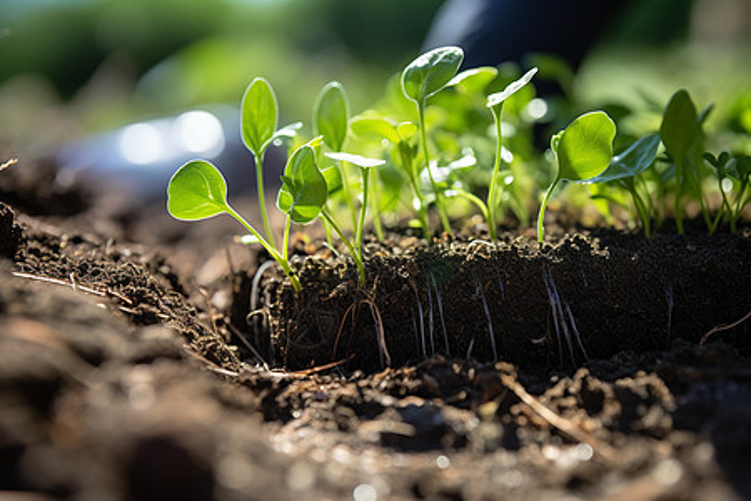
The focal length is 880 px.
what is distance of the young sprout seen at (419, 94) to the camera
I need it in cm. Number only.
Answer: 25.9
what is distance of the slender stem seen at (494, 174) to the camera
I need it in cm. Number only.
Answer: 25.9
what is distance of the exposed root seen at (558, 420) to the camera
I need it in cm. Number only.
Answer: 21.6
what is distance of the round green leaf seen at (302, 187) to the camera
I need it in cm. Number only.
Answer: 24.8
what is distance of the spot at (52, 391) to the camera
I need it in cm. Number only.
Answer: 19.1
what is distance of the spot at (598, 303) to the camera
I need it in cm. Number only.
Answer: 26.0
